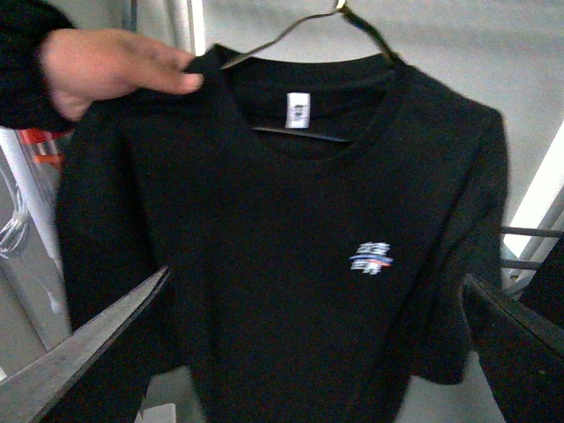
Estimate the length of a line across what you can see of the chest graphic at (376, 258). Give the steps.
True size ≈ 4.2 cm
Edges: (350, 257), (393, 260)
Apparent size = √((393 - 350)² + (260 - 257)²) = 43 px
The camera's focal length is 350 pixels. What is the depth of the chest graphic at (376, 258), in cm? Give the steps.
Distance from the camera = focal length × true size / apparent size = 350 × 4.2 / 43 = 34.2 cm
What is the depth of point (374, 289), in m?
0.36
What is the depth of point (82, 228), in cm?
31.0
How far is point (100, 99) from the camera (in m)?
0.27
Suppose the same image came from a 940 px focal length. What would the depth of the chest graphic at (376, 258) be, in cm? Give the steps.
Distance from the camera = focal length × true size / apparent size = 940 × 4.2 / 43 = 91.8 cm
